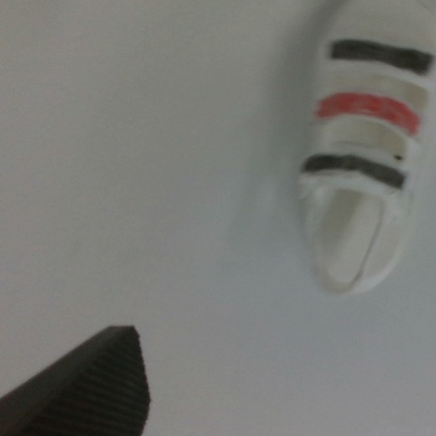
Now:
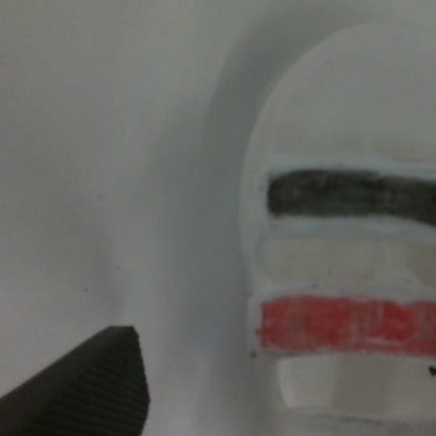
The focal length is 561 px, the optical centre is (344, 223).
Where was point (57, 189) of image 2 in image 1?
[209, 67]
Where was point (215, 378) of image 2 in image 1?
[281, 182]
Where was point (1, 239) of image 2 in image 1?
[176, 95]
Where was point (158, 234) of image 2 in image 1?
[258, 94]
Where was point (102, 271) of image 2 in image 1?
[226, 115]
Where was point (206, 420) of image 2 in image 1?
[274, 208]
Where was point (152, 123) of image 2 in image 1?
[260, 32]
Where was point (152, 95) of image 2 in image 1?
[262, 17]
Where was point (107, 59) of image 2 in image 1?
out of view
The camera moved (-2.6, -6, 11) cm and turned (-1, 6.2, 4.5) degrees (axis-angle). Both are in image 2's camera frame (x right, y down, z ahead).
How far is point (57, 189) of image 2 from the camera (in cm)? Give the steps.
Match in image 1: (209, 67)
Lens distortion: small
Without the rotation = (209, 67) rotated by (1, -6.2, -4.5) degrees = (129, 65)
Parallax in y = 65 − 189 = -124 px
Pixels from centre = 65 − 223 = -158 px
Depth = (focal length × move down − pixels from centre × move ahead) / parallax = (561 × (-6) − (-158) × 11) / (-124) = (-3366 − (-1738)) / (-124) = -1628 / (-124) = 13.1 cm
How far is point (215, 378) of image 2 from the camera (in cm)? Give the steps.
Match in image 1: (281, 182)
Lens distortion: small
Without the rotation = (281, 182) rotated by (1, -6.2, -4.5) degrees = (215, 179)
Parallax in y = 179 − 378 = -199 px
Pixels from centre = 179 − 223 = -44 px
Depth = (focal length × move down − pixels from centre × move ahead) / parallax = (561 × (-6) − (-44) × 11) / (-199) = (-3366 − (-484)) / (-199) = -2882 / (-199) = 14.5 cm
